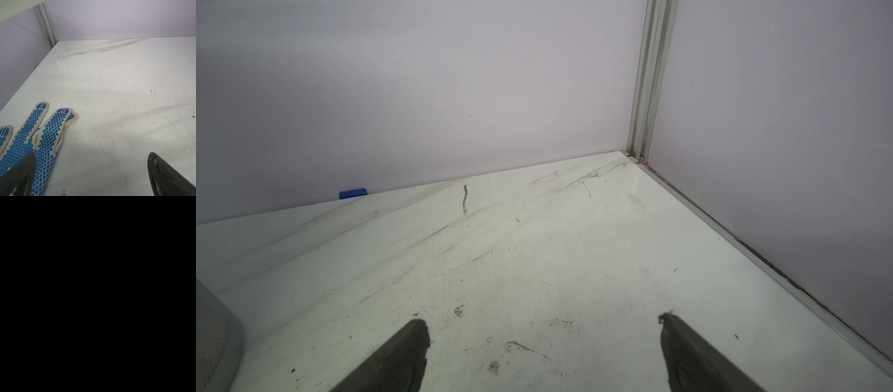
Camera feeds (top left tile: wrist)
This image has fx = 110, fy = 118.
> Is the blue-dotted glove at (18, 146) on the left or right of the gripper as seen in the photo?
Left.
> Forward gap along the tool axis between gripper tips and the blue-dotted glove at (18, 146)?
About 6.0 cm.
